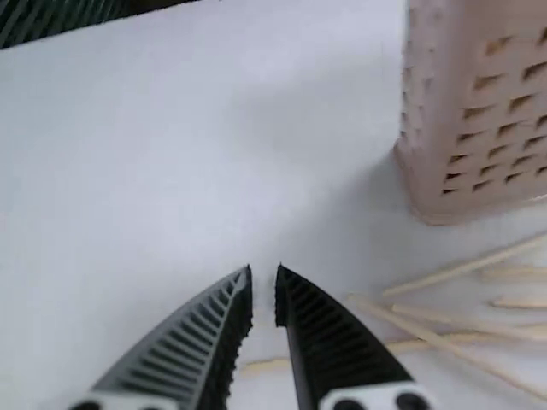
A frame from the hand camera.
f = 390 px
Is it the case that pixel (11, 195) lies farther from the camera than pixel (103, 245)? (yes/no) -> Yes.
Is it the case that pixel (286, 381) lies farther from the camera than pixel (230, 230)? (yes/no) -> No.
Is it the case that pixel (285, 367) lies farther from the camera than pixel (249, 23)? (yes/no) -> No.
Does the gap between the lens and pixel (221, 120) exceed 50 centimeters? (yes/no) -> No.
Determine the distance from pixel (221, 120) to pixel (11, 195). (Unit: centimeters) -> Approx. 19.5 centimeters.
